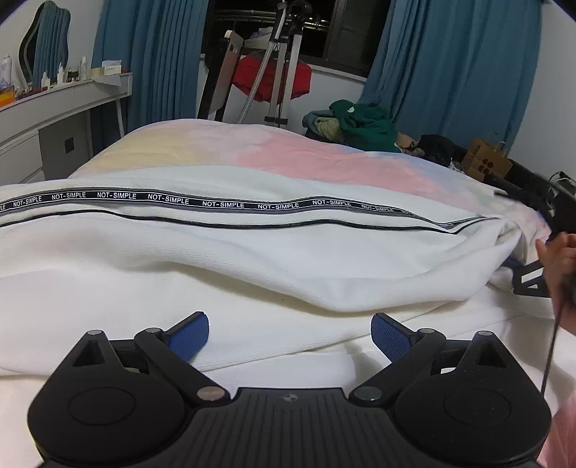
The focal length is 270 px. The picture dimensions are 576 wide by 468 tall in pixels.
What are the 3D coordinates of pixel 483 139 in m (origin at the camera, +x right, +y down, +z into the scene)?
(1.489, -0.883, 1.577)

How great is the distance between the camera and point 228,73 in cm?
96.8

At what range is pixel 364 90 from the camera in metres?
1.468

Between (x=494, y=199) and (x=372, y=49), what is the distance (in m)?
1.517

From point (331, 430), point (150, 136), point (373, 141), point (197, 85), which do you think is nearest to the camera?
point (331, 430)

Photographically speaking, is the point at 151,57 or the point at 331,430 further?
the point at 151,57

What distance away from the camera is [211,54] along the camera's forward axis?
4.471 feet

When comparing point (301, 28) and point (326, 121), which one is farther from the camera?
point (326, 121)

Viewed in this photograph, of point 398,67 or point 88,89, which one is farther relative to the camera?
point 398,67

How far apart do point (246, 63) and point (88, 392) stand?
4.660 feet

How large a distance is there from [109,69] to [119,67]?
76mm

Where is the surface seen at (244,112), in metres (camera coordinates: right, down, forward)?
(-0.213, -0.622, 1.062)

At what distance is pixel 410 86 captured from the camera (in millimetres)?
1412

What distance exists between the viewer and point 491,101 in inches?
54.70

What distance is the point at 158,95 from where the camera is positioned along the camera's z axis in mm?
1400

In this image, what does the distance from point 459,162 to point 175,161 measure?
1960mm

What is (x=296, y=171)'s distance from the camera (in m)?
0.459

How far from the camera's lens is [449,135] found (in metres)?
1.601

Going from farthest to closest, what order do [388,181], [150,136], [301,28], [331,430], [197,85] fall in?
[197,85], [301,28], [388,181], [150,136], [331,430]

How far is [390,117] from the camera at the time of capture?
60.87 inches

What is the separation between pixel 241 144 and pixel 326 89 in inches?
54.06

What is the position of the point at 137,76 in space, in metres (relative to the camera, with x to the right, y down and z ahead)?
(-1.040, -1.182, 1.291)

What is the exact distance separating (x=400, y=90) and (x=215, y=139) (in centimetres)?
154.8
